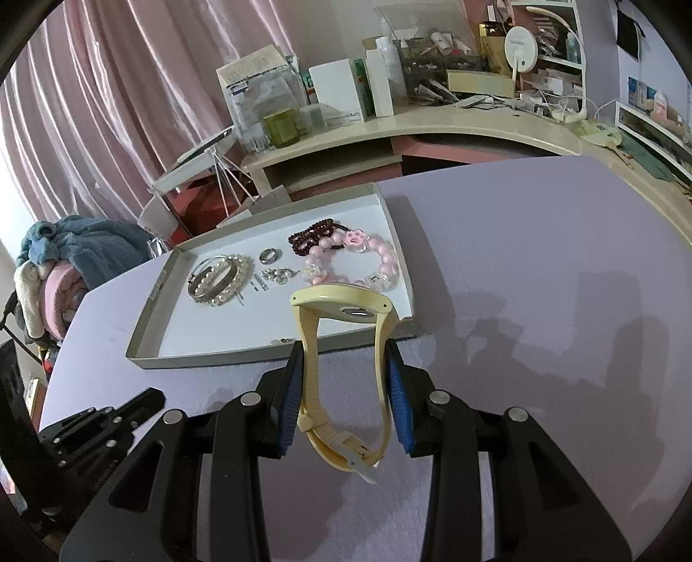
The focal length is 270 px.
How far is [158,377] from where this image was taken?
0.22 metres

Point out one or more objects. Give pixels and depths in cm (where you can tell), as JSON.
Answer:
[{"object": "pearl-and-silver bangles", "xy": [221, 281]}, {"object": "lilac counter", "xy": [541, 242], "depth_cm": 20.7}, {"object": "shallow grey cardboard tray", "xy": [143, 342], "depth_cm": 23.9}]

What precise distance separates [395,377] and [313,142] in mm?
630

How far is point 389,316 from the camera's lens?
0.11 m

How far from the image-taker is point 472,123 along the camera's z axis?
0.49 meters

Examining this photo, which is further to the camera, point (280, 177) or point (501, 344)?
point (280, 177)

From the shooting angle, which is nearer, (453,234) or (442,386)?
(442,386)

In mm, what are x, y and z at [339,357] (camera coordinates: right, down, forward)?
(-4, 55, 190)

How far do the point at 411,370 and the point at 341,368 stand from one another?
0.10 meters

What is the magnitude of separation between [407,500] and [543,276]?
0.655 ft

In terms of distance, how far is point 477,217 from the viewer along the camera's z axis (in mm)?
251

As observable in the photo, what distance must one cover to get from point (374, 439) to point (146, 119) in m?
1.15

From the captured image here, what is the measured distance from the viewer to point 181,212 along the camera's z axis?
2.075 feet

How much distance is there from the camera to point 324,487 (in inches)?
5.08

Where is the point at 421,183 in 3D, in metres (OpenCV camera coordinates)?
(0.097, -0.127, 0.319)

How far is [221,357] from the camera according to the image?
19.4 cm

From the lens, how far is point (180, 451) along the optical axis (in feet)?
0.16

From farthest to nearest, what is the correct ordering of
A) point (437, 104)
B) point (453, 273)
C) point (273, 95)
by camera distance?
1. point (437, 104)
2. point (273, 95)
3. point (453, 273)
